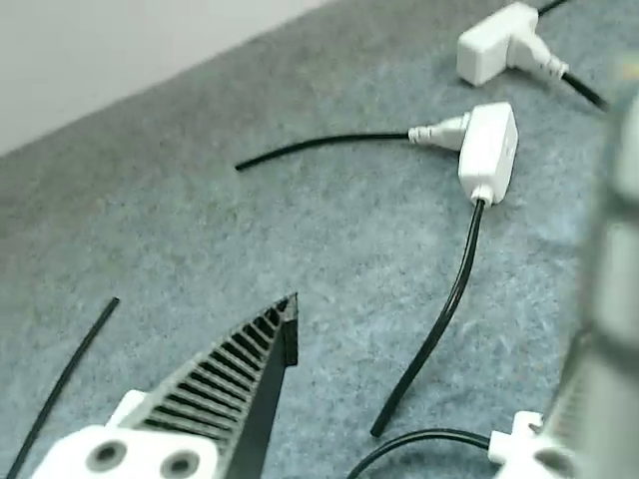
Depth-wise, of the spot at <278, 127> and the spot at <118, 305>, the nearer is the spot at <118, 305>.
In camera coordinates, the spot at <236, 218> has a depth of 286 millimetres.
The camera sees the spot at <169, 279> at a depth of 277 millimetres.
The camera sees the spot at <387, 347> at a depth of 219 millimetres.
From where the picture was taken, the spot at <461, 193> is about 249 millimetres away.
